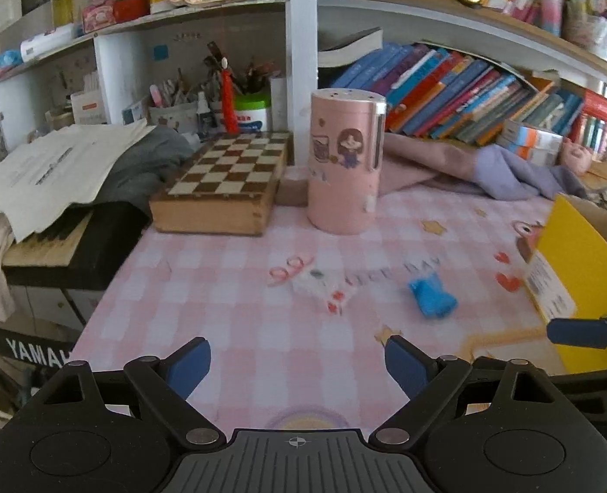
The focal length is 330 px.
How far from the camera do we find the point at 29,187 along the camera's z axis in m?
0.39

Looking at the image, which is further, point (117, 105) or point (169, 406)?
point (117, 105)

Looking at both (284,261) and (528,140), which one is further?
(528,140)

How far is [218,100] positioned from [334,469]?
74.6 cm

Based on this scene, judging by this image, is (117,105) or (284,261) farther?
(117,105)

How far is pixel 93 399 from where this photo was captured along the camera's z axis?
6.3 cm

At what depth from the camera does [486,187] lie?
0.48 metres

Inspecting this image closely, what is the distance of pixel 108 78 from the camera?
535mm

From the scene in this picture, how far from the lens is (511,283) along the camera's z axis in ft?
1.06

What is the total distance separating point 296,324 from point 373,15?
2.372 feet

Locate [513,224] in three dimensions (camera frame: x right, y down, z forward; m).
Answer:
(0.328, -0.038, 0.431)

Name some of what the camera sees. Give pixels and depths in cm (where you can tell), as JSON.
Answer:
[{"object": "wooden chessboard box", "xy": [228, 185], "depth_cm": 39.6}, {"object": "yellow cardboard box", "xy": [580, 276]}, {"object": "cartoon girl", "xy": [350, 145], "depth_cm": 32.9}]

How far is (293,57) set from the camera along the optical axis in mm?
453

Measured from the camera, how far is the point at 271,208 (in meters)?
0.43

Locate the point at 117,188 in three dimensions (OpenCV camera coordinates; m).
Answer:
(-0.262, -0.085, 0.402)

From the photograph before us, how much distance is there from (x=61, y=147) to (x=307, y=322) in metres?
0.57

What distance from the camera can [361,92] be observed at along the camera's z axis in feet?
1.11

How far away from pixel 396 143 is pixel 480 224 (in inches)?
7.17
